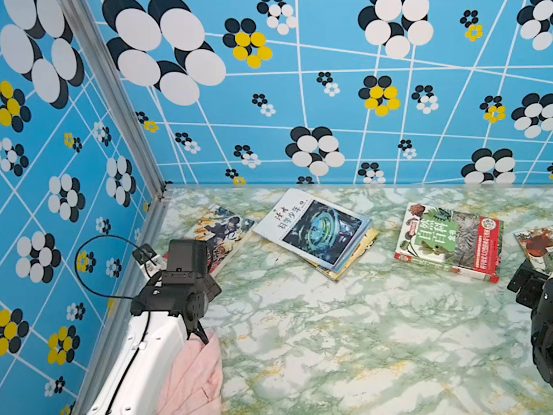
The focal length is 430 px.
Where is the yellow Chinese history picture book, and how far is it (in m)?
(335, 275), 1.028 m
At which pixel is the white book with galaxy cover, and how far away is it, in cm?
(325, 234), 110.0 cm
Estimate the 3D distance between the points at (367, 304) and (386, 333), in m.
0.08
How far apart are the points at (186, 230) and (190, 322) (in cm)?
57.7
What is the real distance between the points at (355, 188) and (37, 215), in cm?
75.6
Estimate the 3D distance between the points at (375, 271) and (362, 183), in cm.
32.2
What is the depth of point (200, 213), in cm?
116.7
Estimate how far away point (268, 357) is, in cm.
91.3
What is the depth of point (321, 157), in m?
1.20
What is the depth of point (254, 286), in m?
1.02
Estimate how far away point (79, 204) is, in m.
0.91
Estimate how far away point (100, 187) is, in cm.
99.1
